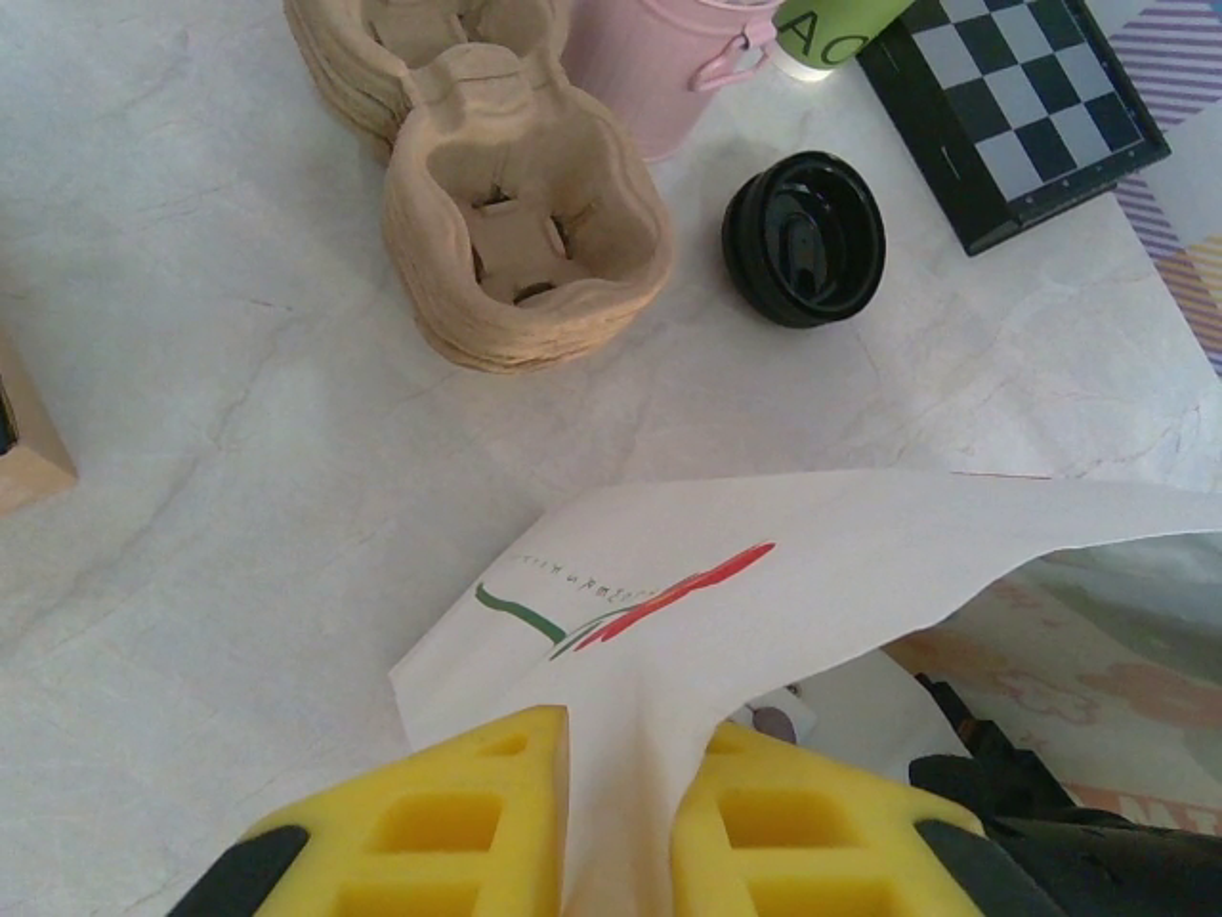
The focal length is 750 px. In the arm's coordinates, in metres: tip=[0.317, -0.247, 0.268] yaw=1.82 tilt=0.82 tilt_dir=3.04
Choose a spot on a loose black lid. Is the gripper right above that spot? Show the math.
Loose black lid: at (802, 237)
Where the gripper would land: (606, 744)
Error right in the image ≈ 0.194 m
Error up in the image ≈ 0.245 m
Image right, in the arm's axes = (cos(yaw), sin(yaw)) = (cos(1.82), sin(1.82)) = (-0.247, 0.969)
Image up, in the arm's axes = (-sin(yaw), cos(yaw)) = (-0.969, -0.247)
Move = error right × image right + error up × image up = 0.194 × (-0.247, 0.969) + 0.245 × (-0.969, -0.247) = (-0.285, 0.127) m
Target = tip + move = (0.317, -0.247) + (-0.285, 0.127) = (0.032, -0.120) m
Distance to move = √((-0.285)² + 0.127²) = 0.312 m
Lined up (within 0.02 m)? 0.312 ≥ 0.02, so no
